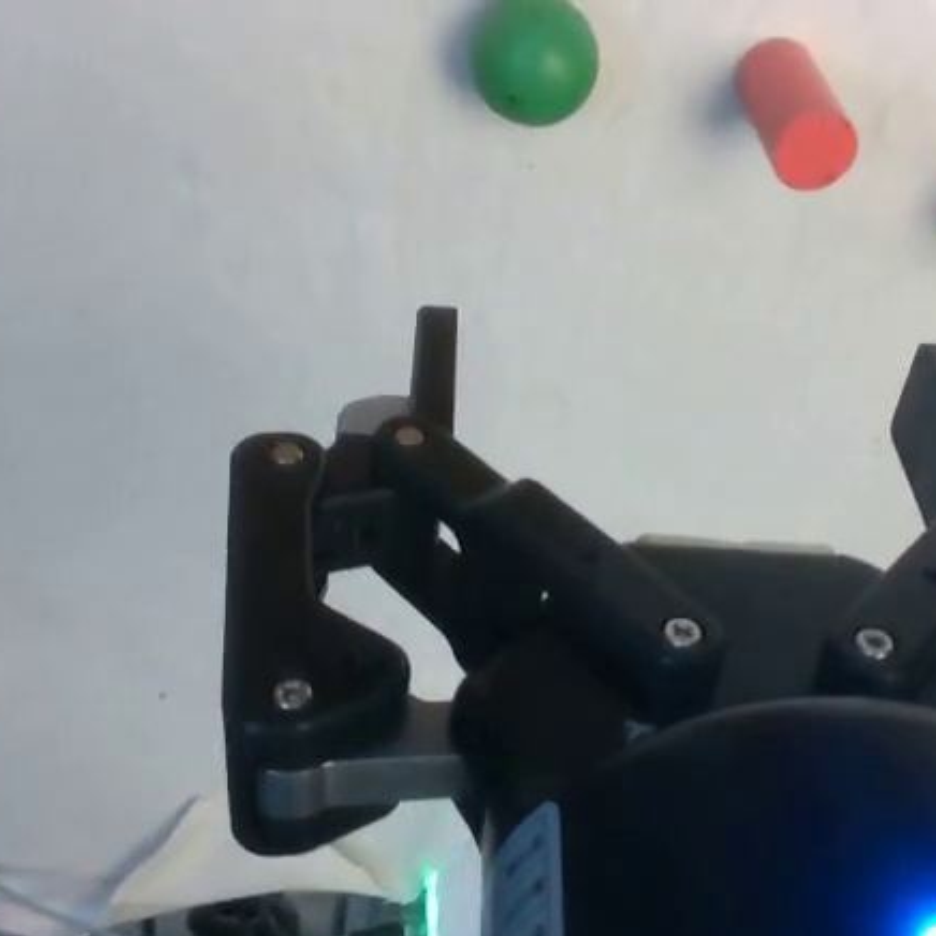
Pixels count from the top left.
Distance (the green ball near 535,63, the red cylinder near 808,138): 93 millimetres
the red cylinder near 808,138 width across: 27 millimetres
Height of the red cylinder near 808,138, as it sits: 62 millimetres
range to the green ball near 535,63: 432 millimetres
